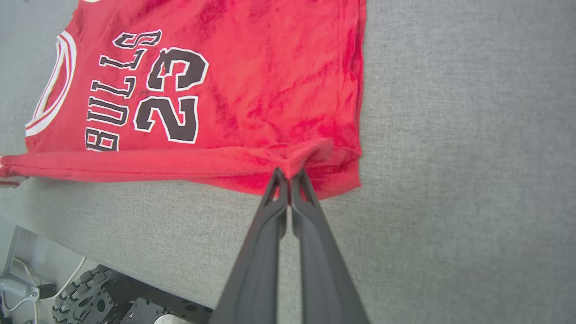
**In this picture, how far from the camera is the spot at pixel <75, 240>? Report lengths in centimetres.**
25.0

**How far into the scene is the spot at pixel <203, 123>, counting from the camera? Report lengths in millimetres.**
202

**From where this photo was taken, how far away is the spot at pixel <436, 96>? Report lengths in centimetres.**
15.9

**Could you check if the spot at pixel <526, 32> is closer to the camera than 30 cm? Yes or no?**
Yes

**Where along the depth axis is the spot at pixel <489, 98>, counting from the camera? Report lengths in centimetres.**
14.9

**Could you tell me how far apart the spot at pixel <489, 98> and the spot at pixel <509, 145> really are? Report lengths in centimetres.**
3.5

